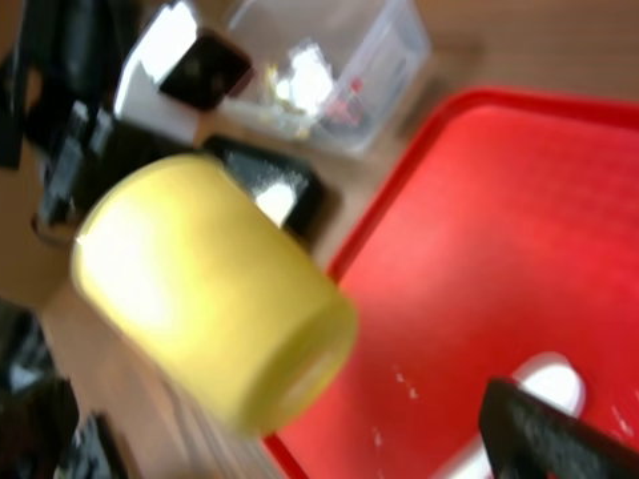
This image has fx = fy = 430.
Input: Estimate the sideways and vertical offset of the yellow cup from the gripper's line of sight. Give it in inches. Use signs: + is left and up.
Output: 0.8, 0.2
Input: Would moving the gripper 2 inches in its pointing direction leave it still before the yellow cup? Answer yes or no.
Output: no
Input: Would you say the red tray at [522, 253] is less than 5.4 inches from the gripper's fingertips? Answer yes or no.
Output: no
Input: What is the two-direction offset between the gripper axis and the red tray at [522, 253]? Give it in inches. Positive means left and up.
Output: -7.7, -3.2
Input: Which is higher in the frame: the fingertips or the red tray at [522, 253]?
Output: the red tray at [522, 253]
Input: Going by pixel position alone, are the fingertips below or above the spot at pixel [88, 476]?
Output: above
